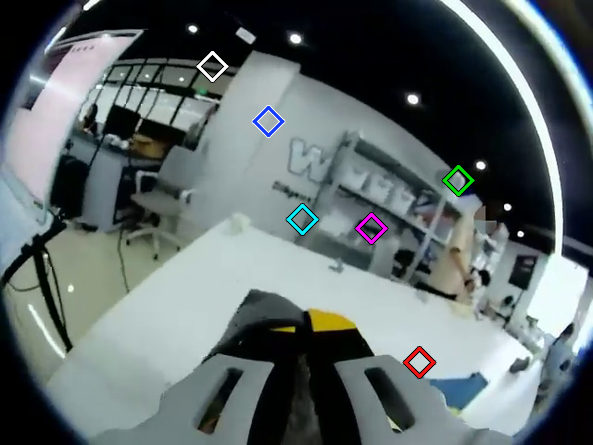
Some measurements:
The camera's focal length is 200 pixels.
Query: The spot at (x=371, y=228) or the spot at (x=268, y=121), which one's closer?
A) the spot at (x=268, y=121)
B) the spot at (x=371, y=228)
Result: A)
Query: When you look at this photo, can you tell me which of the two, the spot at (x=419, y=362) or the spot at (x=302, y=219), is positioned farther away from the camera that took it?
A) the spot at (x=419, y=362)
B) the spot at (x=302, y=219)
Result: B)
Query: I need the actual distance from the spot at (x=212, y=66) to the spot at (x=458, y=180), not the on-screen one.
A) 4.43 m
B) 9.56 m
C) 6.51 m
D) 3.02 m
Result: A)
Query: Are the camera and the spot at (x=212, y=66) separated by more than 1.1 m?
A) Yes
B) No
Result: A)
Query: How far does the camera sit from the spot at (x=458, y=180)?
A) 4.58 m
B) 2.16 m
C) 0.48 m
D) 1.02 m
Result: B)
